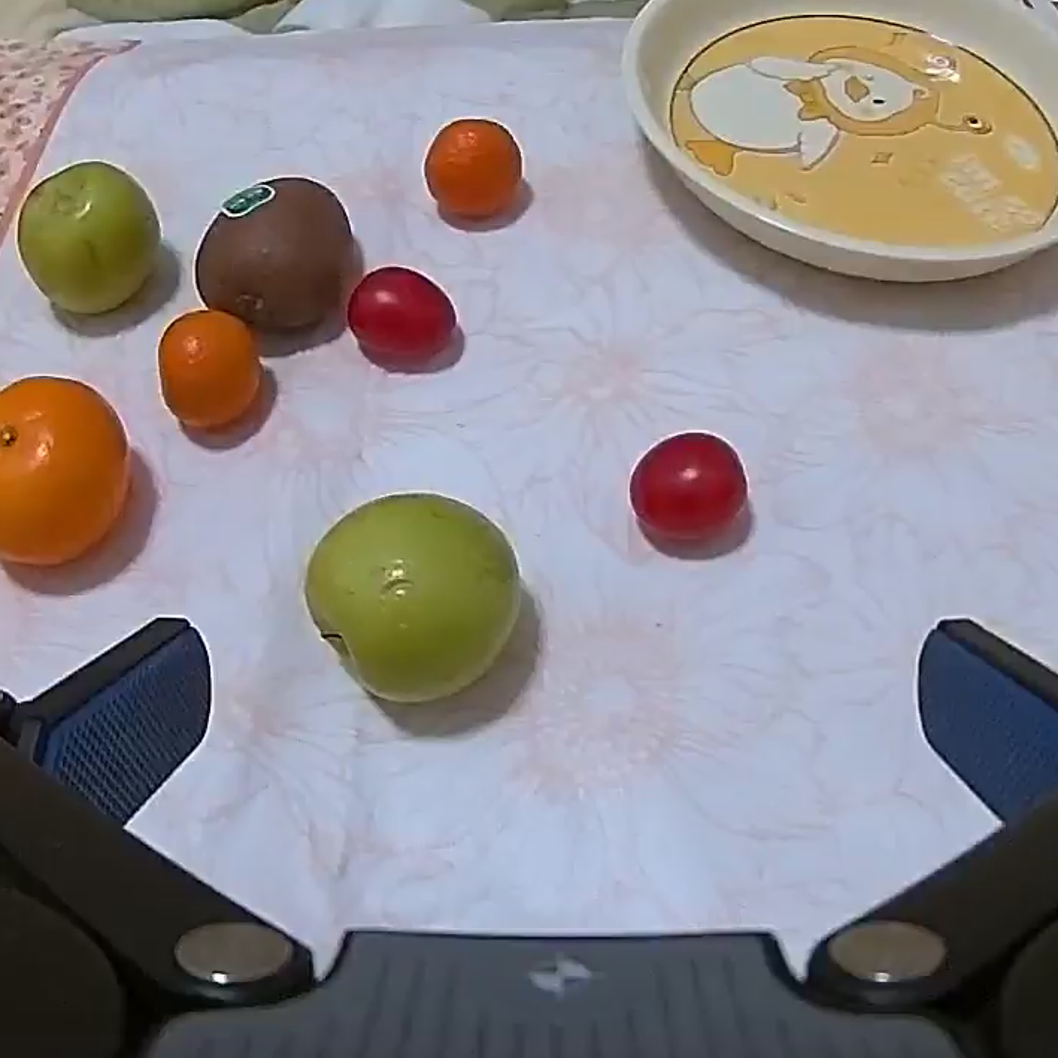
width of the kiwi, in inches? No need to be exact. 2 inches.
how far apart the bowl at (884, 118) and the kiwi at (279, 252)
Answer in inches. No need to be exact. 10 inches.
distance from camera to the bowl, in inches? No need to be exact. 17 inches.
